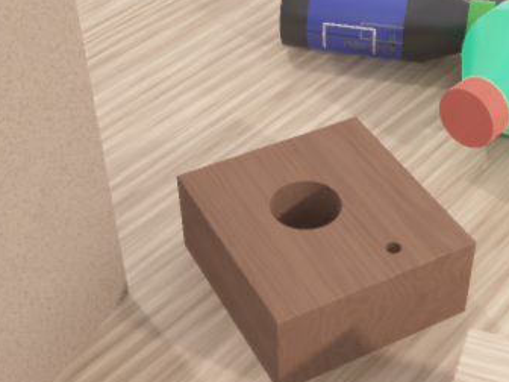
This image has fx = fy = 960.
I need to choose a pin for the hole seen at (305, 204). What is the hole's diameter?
29 mm
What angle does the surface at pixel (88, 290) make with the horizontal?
90 degrees
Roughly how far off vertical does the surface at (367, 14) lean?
32 degrees
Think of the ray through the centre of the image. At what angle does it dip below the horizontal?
41 degrees
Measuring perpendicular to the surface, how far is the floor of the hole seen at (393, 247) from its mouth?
5 mm
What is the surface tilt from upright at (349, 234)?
90 degrees
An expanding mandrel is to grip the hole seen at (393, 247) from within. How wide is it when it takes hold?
6 mm
